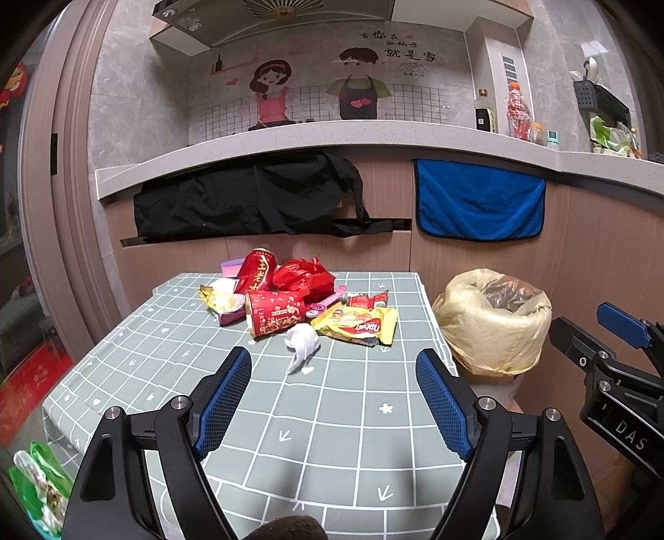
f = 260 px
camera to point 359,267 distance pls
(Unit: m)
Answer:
0.59 m
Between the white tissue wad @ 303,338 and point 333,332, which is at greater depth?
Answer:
Point 333,332
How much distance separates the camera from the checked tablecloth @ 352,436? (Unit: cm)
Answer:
21 cm
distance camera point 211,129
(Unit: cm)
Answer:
98 cm
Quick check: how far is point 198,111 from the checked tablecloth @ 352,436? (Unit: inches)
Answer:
56 in
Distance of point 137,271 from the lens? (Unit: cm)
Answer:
66 cm
